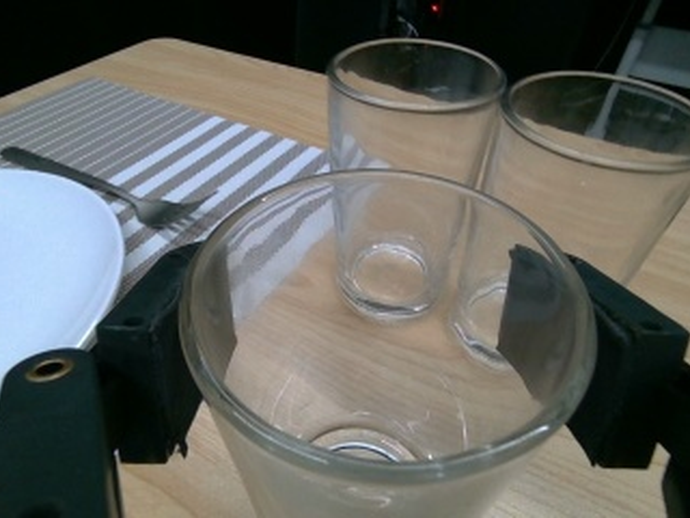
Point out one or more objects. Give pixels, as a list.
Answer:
- clear glass (389, 357)

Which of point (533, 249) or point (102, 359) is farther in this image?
point (533, 249)

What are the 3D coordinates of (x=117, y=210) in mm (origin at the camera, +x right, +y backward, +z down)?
(-138, -278, -29)

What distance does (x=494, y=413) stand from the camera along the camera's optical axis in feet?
0.318

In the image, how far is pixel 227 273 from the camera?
89mm

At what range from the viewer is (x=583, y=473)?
0.175 m

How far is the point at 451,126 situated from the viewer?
0.483 ft

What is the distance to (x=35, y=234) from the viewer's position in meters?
0.251

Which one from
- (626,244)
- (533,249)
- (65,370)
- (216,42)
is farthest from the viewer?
(216,42)

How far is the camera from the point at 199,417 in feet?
0.601

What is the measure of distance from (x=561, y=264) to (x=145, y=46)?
1.709ft

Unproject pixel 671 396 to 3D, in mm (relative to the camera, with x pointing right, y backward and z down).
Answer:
(48, -70, 20)

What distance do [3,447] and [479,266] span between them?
87 millimetres

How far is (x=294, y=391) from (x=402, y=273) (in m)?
0.047

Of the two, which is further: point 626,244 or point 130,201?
point 130,201

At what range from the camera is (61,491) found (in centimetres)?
4.6

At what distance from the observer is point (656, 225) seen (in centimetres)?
14.3

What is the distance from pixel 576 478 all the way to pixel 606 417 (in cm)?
12.1
